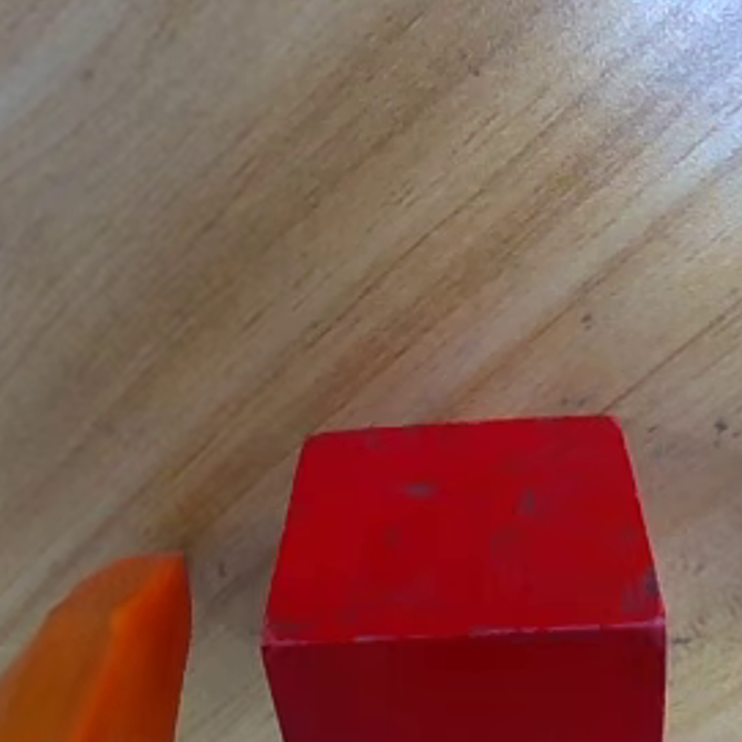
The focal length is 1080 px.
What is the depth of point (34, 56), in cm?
11.1
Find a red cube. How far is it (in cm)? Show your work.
Location: (466, 617)
Opposite edges: (263, 652), (663, 634)
Span in the image = sqrt((663 - 263)**2 + (652 - 634)**2) = 400 px
True span ~ 3.7 cm
Distance from the camera = focal length * true span / span in the image = 1080 * 3.7 / 400 = 10.0 cm
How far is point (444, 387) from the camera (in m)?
0.134
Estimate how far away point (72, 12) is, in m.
0.109
